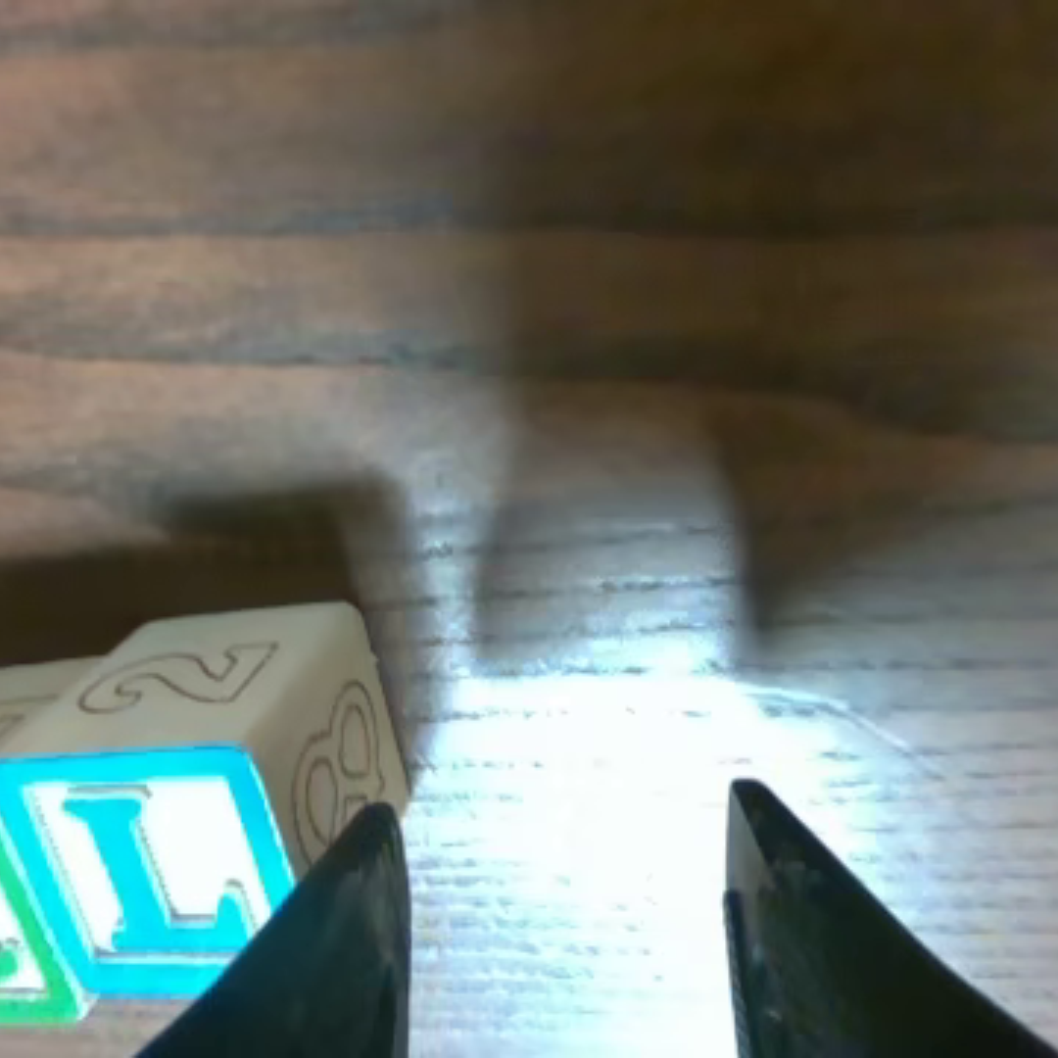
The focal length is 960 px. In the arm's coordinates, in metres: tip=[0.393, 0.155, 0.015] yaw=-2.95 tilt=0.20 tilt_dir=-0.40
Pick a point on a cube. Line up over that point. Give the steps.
Cube: pixel (177, 783)
Spot straight below the gripper: (569, 749)
Error right in the picture: about -0.034 m
Error up in the picture: about 0.011 m (measured parallel to the ground, though from here the point appears below the landing spot)
Picture right, in the arm's axes = (cos(yaw), sin(yaw)) = (cos(-2.95), sin(-2.95)) = (-0.982, -0.190)
Picture up, in the arm's axes = (-sin(yaw), cos(yaw)) = (0.190, -0.982)
Move = error right * picture right + error up * picture up = -0.034 * (-0.982, -0.190) + 0.011 * (0.190, -0.982) = (0.035, -0.004) m
Goal = tip + move = (0.393, 0.155) + (0.035, -0.004) = (0.428, 0.151) m
Length of the move = sqrt(0.035^2 + (-0.004)^2) = 0.035 m
Lined up before moving (within 0.02 m)? 0.035 >= 0.02, so no
